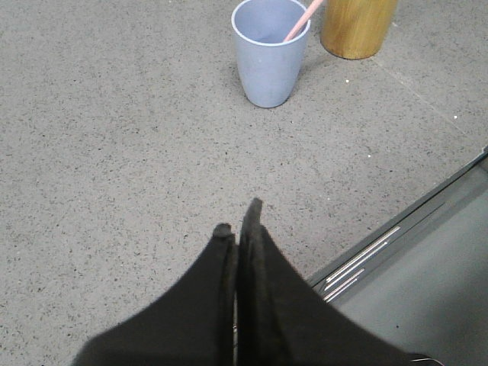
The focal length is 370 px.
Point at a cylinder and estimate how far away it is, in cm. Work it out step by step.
Position in the image: (354, 28)
Edges: (322, 29), (387, 29)
Size in the image = 387 - 322 = 65 px
True size ~ 7.9 cm
Distance = focal length * true size / size in the image = 370 * 7.9 / 65 = 45.0 cm
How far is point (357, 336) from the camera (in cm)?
6.5
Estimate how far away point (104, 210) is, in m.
0.382
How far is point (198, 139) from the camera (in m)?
0.427
